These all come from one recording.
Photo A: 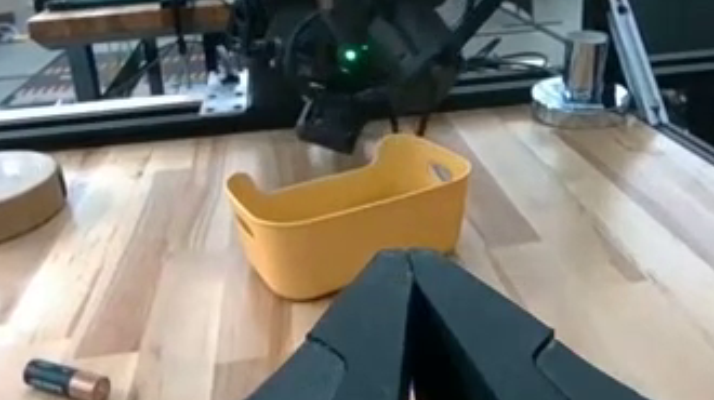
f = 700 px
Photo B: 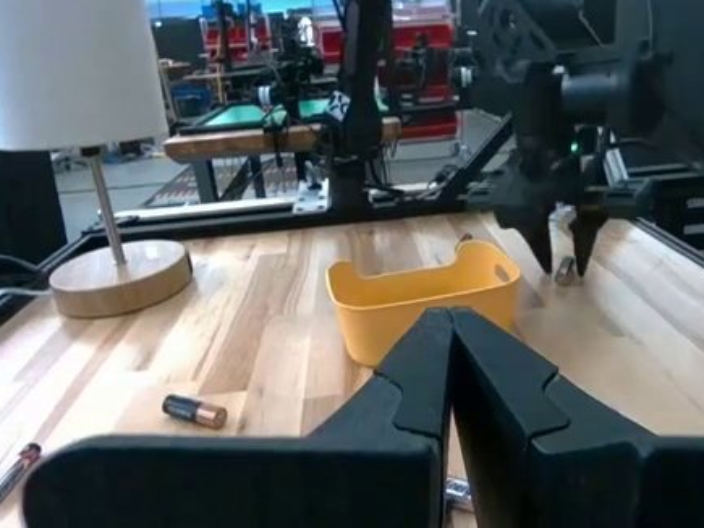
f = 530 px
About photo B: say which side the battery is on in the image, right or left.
Left
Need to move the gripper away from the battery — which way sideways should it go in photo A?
Right
